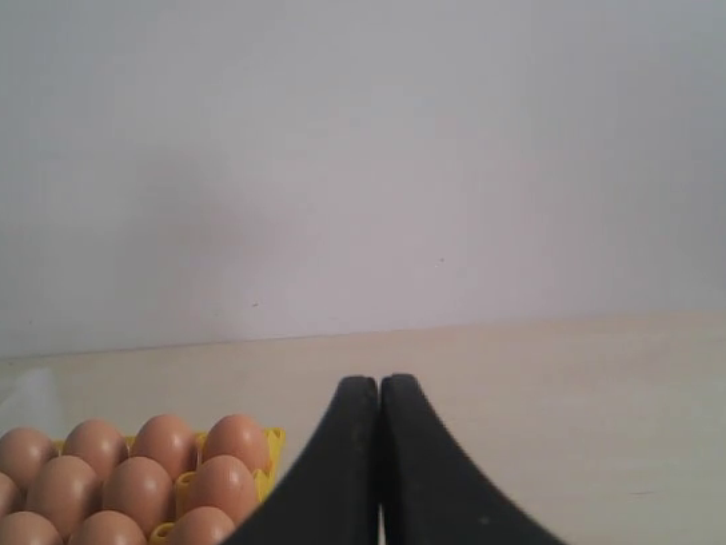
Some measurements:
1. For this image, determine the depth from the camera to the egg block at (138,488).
Measured from the camera, the egg block at (138,488) is 15.5 in away.
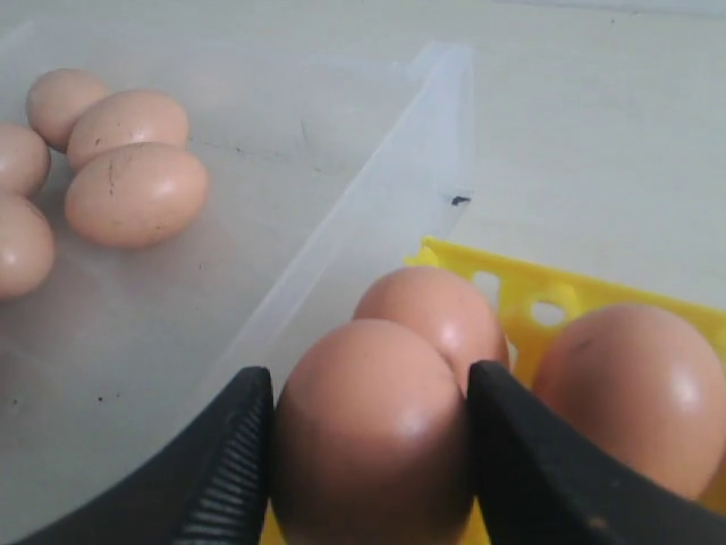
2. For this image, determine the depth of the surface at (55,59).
Measured from the camera, the surface at (55,59) is 12.0 in away.
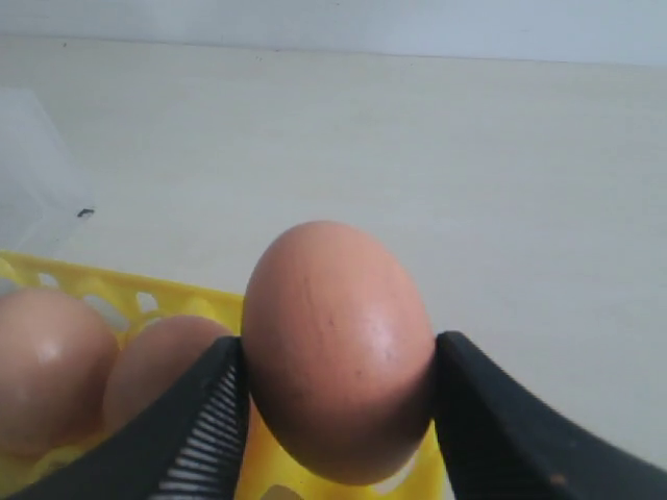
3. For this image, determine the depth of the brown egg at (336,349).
Measured from the camera, the brown egg at (336,349) is 3.8 in away.
